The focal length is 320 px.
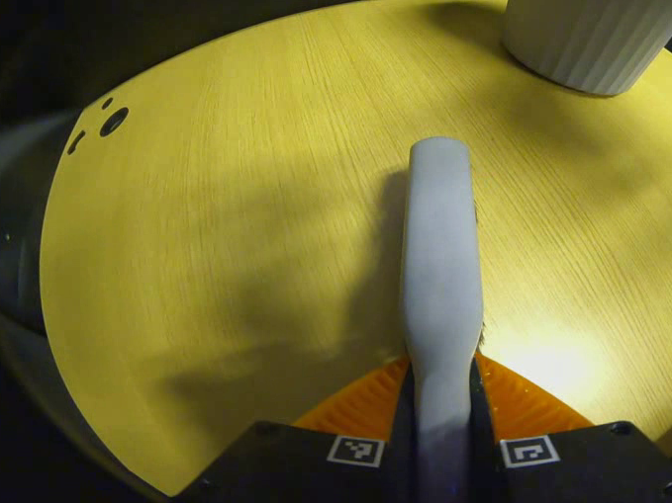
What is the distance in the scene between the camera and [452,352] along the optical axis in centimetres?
10.1

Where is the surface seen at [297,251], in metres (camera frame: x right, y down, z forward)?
(-0.025, 0.000, 0.203)

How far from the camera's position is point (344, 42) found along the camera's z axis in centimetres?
27.9

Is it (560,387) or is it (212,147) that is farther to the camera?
(212,147)

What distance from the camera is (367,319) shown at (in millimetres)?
181

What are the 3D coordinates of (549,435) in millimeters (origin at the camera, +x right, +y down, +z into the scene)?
(51, 62, 59)

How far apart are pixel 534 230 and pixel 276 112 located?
0.775 feet

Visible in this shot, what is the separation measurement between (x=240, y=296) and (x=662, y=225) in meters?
0.332

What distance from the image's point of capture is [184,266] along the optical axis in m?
0.214

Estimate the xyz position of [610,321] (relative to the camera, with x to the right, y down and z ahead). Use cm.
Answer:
(17.2, 6.1, 14.5)

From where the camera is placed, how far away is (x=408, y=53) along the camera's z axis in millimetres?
258

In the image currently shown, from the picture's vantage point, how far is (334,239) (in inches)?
7.94

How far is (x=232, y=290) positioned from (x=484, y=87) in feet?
0.921

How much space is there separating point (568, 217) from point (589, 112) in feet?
0.486

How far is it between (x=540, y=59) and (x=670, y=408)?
388 mm

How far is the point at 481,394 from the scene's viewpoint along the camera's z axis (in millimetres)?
96

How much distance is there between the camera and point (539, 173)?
19.0 centimetres

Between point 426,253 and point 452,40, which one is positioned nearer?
point 426,253

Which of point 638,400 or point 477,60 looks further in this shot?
point 477,60

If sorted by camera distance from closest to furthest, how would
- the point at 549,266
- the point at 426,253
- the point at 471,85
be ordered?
the point at 426,253 < the point at 549,266 < the point at 471,85

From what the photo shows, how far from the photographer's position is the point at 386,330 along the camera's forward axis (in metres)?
0.176

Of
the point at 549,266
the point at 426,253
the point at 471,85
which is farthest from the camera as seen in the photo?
the point at 471,85

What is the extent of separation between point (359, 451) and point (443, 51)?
36.2cm
